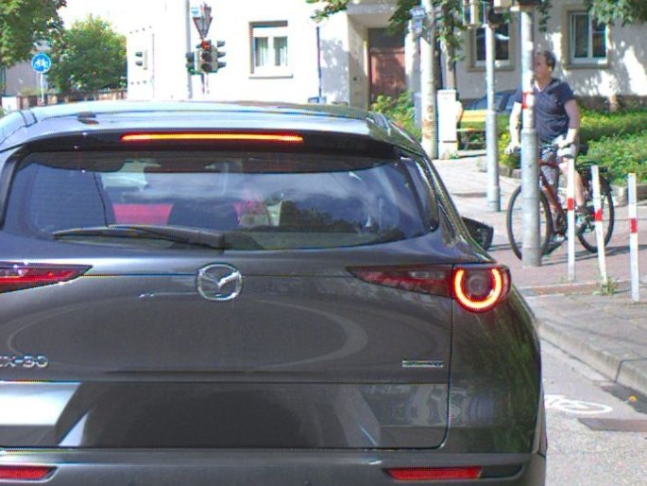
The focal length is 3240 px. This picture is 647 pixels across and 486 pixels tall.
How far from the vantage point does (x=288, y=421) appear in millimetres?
8258

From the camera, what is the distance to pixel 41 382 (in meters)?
8.13

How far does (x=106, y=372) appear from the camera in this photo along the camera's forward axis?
26.5 feet

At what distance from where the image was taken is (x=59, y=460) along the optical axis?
8.06m

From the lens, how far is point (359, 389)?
8161mm

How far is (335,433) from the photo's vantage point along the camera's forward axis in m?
8.26

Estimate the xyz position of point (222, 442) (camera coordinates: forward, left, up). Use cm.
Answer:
(820, 25, -50)

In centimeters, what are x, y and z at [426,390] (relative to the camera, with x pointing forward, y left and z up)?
(818, -26, -37)

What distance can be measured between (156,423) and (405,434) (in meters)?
0.62

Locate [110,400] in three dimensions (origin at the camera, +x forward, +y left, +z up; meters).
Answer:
(8.13, 0.54, -0.39)

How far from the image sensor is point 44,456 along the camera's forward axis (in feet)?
26.4

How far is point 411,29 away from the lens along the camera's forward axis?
78.1 m

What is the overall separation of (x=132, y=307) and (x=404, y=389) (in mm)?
713

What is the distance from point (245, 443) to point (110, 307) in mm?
480

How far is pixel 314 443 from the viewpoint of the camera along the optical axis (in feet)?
27.0

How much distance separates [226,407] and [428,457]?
52cm

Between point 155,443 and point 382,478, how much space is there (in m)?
0.57
